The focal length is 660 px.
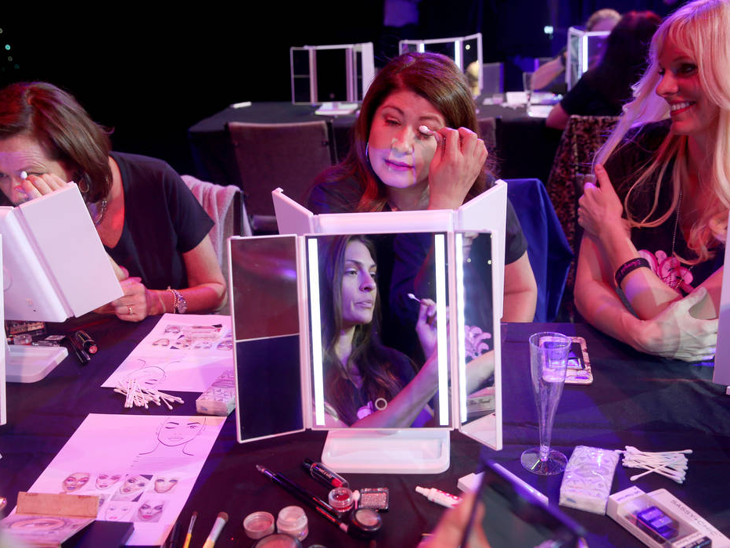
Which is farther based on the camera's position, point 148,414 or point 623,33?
point 623,33

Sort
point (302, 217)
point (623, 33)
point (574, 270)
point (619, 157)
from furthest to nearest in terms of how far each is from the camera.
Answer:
point (623, 33) > point (574, 270) > point (619, 157) > point (302, 217)

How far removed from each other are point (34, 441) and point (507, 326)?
3.57 ft

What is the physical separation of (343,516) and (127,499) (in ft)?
1.18

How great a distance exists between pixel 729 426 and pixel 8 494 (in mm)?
1290

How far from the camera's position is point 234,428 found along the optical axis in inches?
49.7

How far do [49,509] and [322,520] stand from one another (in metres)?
0.43

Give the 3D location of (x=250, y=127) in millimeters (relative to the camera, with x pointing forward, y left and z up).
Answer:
(3673, 640, 818)

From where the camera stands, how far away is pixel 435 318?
1.13 metres

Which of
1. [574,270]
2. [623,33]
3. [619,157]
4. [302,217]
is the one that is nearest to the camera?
[302,217]

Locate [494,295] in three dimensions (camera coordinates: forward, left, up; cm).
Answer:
(112, -22, -4)

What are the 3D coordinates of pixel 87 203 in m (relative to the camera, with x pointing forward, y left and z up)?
(1.90, 0.81, 0.20)

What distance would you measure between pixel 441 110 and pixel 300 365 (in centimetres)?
79

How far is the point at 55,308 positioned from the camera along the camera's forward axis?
57.5 inches

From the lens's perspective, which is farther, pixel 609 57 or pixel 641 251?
pixel 609 57

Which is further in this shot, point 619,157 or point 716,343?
point 619,157

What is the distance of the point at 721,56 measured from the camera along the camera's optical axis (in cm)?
160

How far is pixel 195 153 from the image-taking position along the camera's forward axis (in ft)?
14.4

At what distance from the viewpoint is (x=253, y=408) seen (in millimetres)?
1177

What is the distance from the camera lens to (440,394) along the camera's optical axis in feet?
3.75

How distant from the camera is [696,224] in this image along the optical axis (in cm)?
173

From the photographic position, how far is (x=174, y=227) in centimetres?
207

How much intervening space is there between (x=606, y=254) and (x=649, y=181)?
0.87ft
